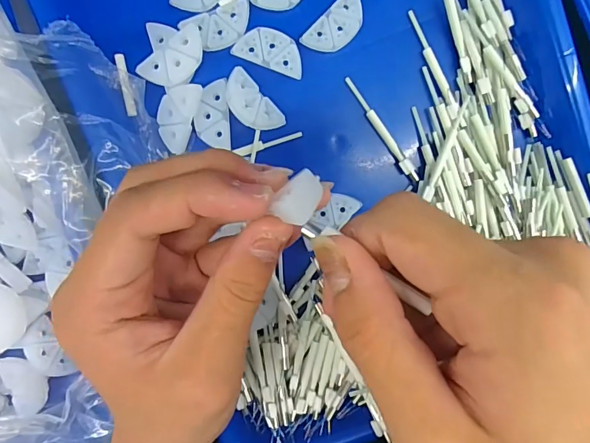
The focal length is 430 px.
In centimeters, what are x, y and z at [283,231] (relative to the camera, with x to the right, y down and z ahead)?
(-0.4, 0.3, 14.7)

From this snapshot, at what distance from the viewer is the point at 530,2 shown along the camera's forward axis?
0.751 feet

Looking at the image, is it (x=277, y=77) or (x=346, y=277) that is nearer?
(x=346, y=277)

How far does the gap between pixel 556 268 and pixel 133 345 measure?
0.437 feet

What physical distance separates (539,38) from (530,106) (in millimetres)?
36

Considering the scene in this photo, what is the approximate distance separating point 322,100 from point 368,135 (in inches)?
1.31

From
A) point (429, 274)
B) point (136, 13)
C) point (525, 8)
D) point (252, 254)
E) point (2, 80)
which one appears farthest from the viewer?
point (136, 13)

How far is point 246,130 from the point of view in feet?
0.821

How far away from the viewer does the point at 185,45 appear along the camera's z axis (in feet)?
0.745

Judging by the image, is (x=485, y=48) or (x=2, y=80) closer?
(x=2, y=80)

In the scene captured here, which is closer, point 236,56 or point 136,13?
point 236,56

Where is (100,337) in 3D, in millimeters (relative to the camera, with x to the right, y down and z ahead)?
(-65, 39, 146)

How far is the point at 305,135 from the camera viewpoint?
251mm

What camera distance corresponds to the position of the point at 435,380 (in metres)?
0.122

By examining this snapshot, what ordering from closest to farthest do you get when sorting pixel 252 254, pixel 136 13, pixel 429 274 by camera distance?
pixel 429 274
pixel 252 254
pixel 136 13

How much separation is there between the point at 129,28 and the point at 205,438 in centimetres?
22.9

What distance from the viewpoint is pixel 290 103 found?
0.245 metres

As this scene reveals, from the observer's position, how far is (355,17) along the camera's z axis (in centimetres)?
23.7

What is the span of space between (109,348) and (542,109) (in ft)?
0.803

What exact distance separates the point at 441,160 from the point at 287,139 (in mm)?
87

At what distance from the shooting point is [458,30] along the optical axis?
23.7 cm

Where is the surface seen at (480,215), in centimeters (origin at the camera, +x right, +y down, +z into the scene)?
(10.3, -0.3, 24.2)

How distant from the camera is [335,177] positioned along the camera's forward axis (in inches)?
10.22
